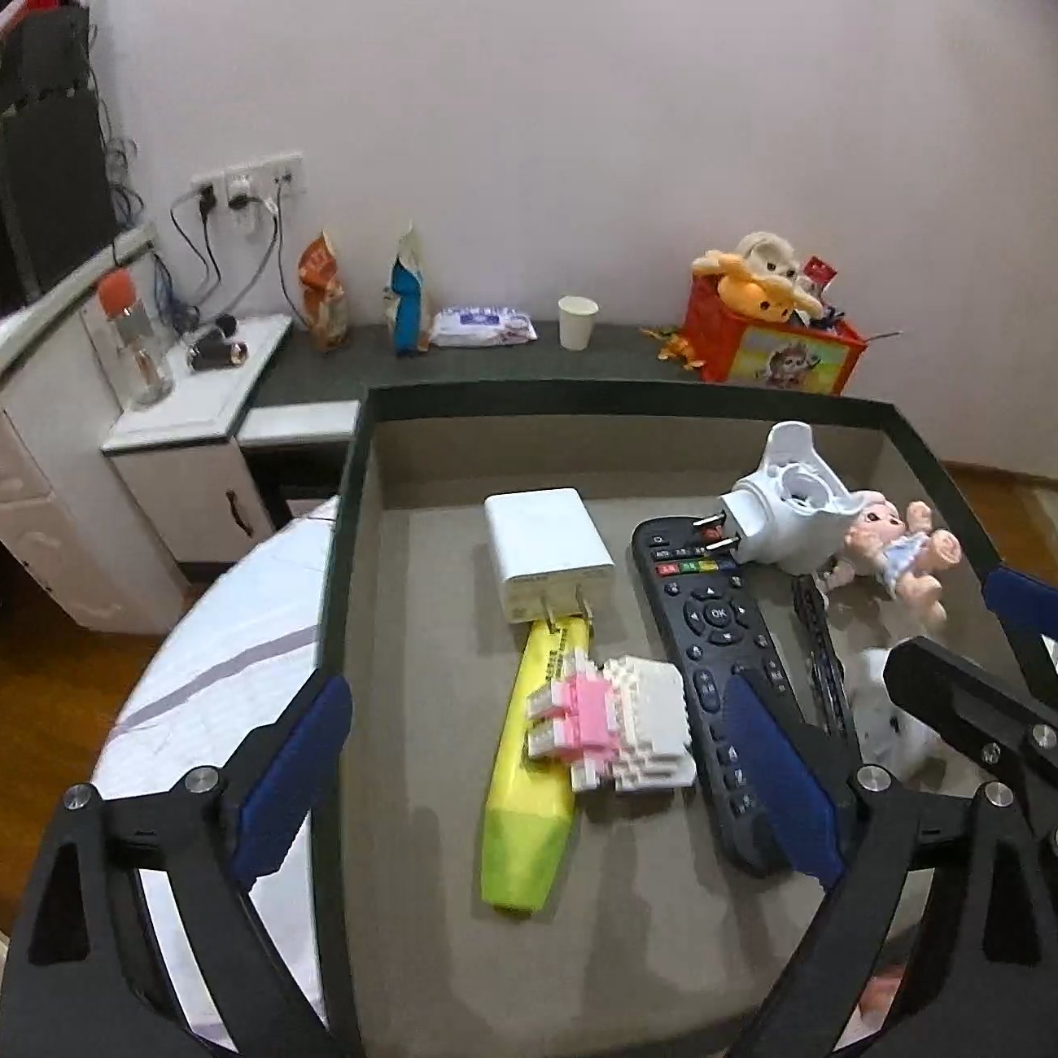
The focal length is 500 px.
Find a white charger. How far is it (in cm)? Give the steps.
Location: (544, 546)
Edge pixels: (495, 562), (603, 542)
Span in the image = √((603 - 495)² + (562 - 542)²) = 110 px
Actual span ≈ 4.0 cm
Distance = focal length · actual span / span in the image = 500 · 4.0 / 110 = 18.2 cm
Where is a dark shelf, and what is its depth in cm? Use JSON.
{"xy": [480, 357], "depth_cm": 87.1}
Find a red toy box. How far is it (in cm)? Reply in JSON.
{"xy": [776, 343], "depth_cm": 79.4}
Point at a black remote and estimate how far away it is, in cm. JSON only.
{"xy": [708, 649], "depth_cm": 17.2}
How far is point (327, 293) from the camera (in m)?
0.792
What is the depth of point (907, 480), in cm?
22.0
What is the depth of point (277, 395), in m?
0.780
